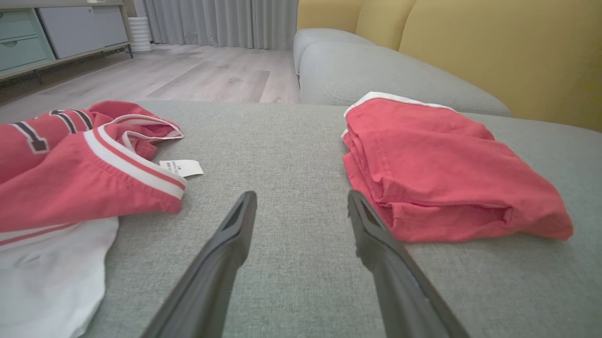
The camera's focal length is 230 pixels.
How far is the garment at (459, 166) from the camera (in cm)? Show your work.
True size ≈ 15.1 cm
Edges: (345, 166), (528, 166)
Size in the image = 528 − 345 = 183 px
Depth = focal length × true size / size in the image = 230 × 15.1 / 183 = 19.0 cm
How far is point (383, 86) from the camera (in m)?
0.616
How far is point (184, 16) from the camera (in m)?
3.020
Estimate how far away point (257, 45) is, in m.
3.272
